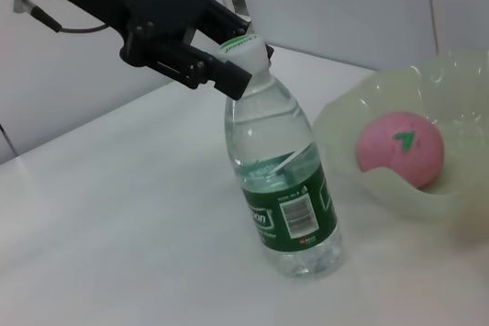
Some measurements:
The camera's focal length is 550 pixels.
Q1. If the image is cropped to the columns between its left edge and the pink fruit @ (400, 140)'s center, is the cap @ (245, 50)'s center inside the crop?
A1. yes

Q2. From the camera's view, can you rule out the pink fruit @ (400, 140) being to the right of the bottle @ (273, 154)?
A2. no

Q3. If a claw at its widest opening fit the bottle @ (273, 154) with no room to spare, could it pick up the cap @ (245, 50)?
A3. yes

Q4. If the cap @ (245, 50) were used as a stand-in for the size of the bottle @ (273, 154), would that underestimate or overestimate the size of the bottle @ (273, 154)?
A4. underestimate

